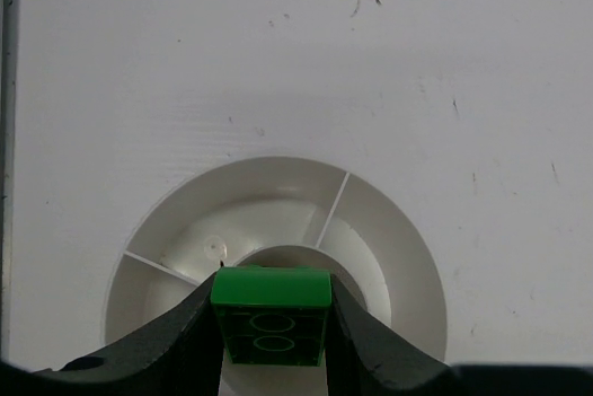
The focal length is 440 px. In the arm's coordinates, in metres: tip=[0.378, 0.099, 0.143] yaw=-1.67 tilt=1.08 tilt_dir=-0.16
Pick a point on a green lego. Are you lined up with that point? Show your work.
Green lego: pixel (273, 310)
Spot straight below the gripper: (275, 282)
Gap right in the picture ≈ -0.002 m
Gap up in the picture ≈ -0.010 m
Picture right, in the arm's axes = (cos(yaw), sin(yaw)) = (cos(-1.67), sin(-1.67)) = (-0.099, -0.995)
Picture up, in the arm's axes = (-sin(yaw), cos(yaw)) = (0.995, -0.099)
Move = gap right × picture right + gap up × picture up = -0.002 × (-0.099, -0.995) + (-0.010) × (0.995, -0.099) = (-0.010, 0.003) m
New position = tip + move = (0.378, 0.099) + (-0.010, 0.003) = (0.368, 0.102) m
Distance to move = √((-0.010)² + 0.003²) = 0.010 m
Lined up (within 0.02 m)? 0.010 < 0.02, so yes
